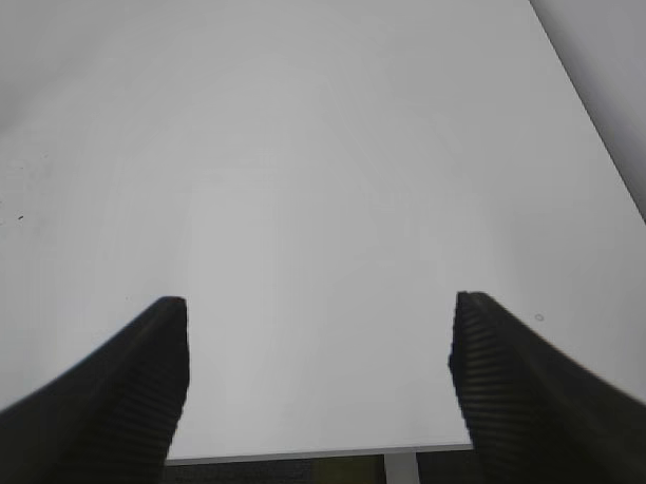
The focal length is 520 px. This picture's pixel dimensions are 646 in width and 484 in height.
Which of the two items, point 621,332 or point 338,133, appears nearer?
point 621,332

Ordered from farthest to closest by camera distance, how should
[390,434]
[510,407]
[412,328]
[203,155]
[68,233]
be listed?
1. [203,155]
2. [68,233]
3. [412,328]
4. [390,434]
5. [510,407]

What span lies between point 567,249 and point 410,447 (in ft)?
0.670

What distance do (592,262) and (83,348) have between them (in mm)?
380

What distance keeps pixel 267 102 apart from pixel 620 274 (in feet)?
1.115

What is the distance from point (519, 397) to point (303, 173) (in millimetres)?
375

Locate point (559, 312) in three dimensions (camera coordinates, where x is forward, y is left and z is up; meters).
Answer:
(0.382, -0.174, -0.052)

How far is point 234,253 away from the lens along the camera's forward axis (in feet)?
1.318

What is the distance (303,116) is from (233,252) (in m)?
0.163

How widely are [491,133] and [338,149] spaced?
5.79 inches

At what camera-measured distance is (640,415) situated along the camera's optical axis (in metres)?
0.072

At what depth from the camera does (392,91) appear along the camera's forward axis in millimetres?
514

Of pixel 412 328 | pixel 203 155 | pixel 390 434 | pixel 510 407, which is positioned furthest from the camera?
pixel 203 155

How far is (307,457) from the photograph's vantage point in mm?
329

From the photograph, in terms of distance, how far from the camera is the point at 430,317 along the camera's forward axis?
377mm

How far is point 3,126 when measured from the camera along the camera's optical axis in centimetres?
47.2

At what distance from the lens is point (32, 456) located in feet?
0.213

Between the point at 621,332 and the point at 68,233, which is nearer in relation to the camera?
the point at 621,332

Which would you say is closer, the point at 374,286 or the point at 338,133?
the point at 374,286

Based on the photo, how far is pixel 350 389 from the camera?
1.136ft

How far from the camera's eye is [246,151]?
0.462 meters

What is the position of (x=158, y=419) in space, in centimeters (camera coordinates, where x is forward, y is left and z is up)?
(10.3, 3.2, -3.4)

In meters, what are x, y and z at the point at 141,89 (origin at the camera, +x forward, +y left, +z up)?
(0.504, 0.176, 0.149)
